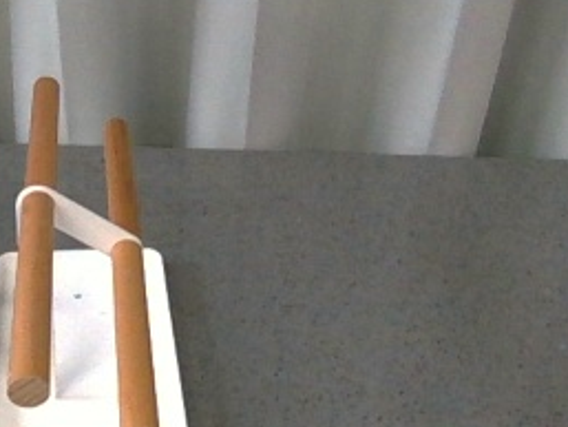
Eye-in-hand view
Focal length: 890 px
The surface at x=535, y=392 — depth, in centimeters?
54 cm
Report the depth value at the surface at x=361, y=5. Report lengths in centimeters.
71 cm
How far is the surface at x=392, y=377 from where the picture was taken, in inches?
21 in
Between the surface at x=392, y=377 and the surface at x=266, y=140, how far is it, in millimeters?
278 mm
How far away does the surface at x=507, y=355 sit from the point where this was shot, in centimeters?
56 cm
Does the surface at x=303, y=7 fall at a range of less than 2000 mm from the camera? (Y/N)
Y
